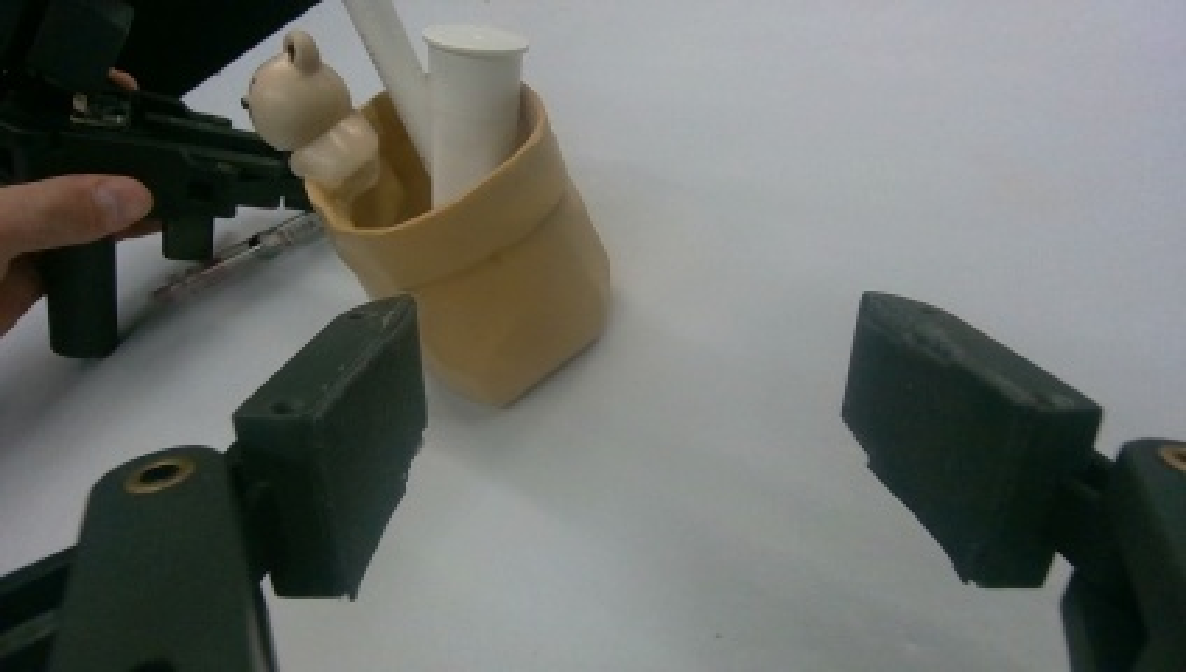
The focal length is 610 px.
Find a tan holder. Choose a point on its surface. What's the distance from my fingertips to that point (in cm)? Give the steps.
Where the fingertips would meet: at (640, 371), depth ≈ 11.2 cm
Tan holder: at (496, 259), depth ≈ 15.5 cm
Forward = object depth − fingertip depth = 15.5 − 11.2 = 4.3 cm
Right of the fingertips ≈ -3.3 cm
Down from the fingertips ≈ -2.6 cm
Total distance = √(forward² + right² + down²) = √(4.3² + (-3.3)² + (-2.6)²) = 6.0 cm
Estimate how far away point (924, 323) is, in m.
0.087
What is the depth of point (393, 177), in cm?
19.6
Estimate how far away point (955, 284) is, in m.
0.183
